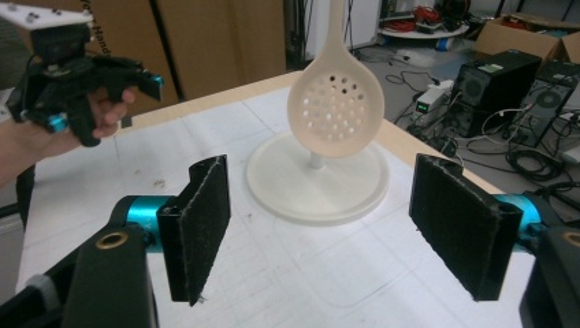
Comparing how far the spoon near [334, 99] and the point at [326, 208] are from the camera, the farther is the point at [326, 208].
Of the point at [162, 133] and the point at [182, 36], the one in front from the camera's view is the point at [162, 133].
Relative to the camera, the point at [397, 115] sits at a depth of 177 cm.
